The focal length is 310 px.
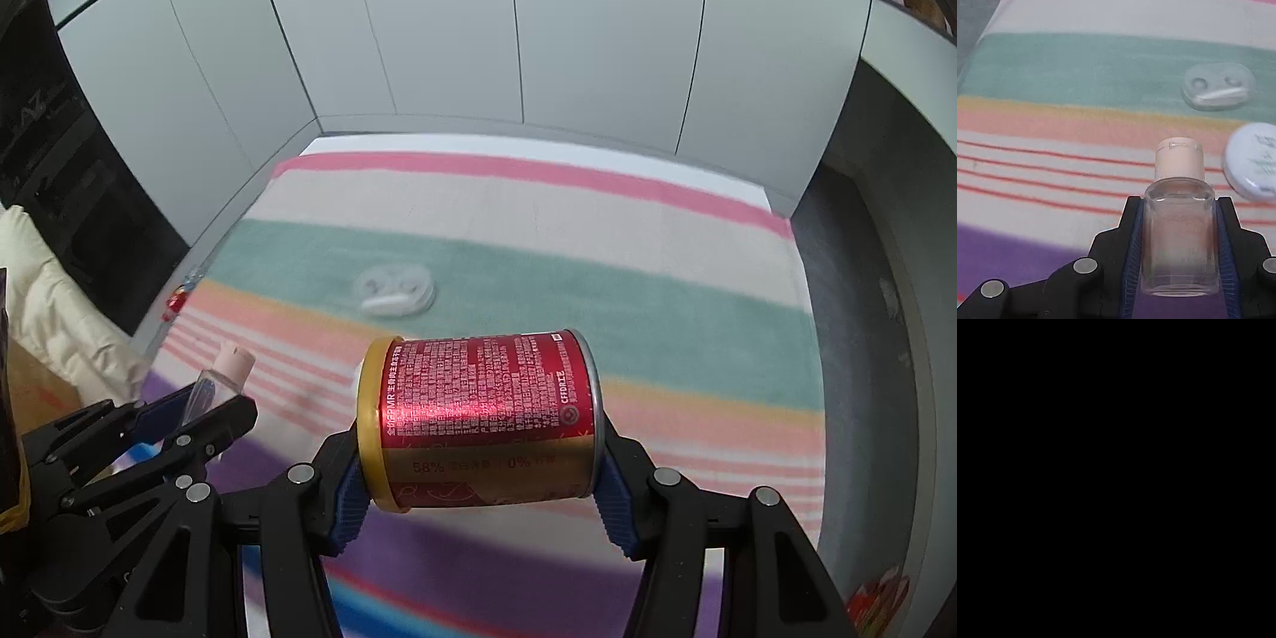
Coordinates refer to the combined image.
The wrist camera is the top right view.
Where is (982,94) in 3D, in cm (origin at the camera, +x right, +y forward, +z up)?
(-12.3, 25.9, 5.5)

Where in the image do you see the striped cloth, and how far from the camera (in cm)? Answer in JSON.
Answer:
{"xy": [1087, 70], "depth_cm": 25.9}

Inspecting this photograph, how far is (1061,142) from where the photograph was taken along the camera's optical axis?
229 mm

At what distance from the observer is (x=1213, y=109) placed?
23.0 cm

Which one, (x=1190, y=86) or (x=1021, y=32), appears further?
(x=1021, y=32)

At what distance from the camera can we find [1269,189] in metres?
0.182

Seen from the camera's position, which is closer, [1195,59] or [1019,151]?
[1019,151]

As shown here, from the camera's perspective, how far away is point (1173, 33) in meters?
0.271

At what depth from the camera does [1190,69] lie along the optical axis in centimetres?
23.4

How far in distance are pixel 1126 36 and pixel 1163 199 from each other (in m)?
0.208

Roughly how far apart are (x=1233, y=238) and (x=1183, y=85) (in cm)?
16.9

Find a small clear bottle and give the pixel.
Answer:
(1179, 242)

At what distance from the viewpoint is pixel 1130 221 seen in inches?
4.01

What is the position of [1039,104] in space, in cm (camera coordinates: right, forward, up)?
(-6.4, 24.8, 4.4)

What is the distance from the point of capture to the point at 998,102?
25.3cm

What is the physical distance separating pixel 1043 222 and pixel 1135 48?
0.167 meters

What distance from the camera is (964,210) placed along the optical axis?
212 mm

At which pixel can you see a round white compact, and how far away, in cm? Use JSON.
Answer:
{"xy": [1263, 160], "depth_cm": 18.9}

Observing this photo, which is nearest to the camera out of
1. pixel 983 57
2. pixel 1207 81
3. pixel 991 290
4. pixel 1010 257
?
pixel 991 290

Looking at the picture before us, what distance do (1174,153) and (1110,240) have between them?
4.4 cm
